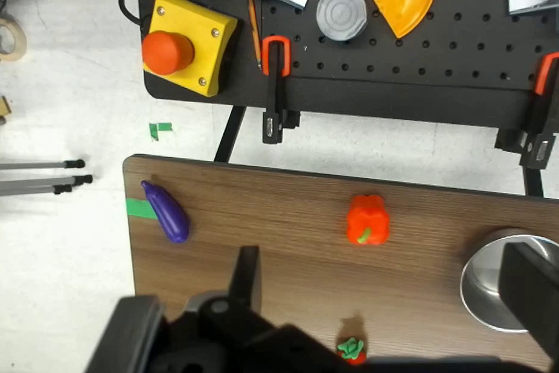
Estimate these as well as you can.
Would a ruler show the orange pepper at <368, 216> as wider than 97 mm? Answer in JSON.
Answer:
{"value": false}
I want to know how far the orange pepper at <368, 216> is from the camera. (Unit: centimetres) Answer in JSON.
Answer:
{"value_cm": 46.8}
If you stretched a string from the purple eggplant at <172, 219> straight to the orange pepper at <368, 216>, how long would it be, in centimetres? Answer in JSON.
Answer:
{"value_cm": 24.2}
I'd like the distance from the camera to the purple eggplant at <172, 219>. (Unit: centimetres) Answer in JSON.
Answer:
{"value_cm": 54.5}
